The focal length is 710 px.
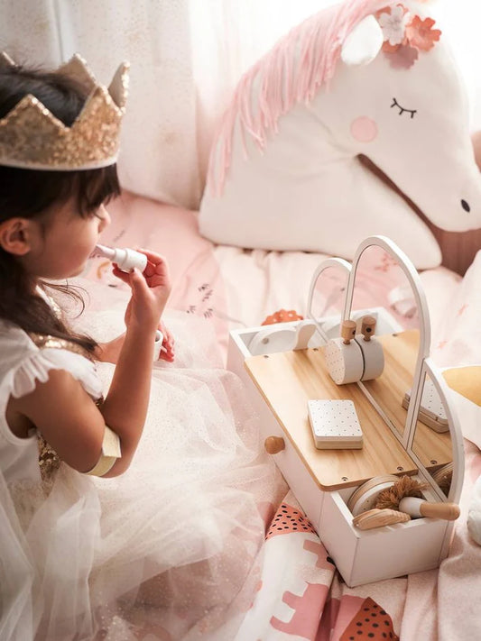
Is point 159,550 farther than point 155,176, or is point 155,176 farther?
point 155,176

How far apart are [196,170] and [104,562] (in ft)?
3.74

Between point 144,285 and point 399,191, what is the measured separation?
93 cm

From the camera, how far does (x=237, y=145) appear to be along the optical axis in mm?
1548

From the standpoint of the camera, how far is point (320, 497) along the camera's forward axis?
1.00m

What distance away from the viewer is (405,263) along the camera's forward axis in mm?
935

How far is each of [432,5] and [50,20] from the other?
83 centimetres

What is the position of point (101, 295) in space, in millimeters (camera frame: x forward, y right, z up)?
(1356, -264, 48)

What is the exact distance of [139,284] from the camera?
861 mm

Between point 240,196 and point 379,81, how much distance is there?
15.2 inches

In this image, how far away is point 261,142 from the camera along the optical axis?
151cm

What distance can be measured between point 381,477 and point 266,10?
3.53ft

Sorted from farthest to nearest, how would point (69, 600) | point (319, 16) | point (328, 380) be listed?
1. point (319, 16)
2. point (328, 380)
3. point (69, 600)

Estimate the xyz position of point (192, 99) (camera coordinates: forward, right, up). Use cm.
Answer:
(168, -11, 52)

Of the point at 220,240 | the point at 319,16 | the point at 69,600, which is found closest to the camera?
the point at 69,600

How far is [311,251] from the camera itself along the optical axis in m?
1.64

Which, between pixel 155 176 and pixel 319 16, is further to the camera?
pixel 155 176

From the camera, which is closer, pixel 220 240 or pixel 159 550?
pixel 159 550

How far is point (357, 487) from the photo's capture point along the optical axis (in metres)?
0.98

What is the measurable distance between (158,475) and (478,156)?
994 mm

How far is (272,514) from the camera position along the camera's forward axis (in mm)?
1071

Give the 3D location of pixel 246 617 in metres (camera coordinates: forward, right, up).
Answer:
(0.91, 0.01, -0.38)

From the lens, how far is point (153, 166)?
1762 mm
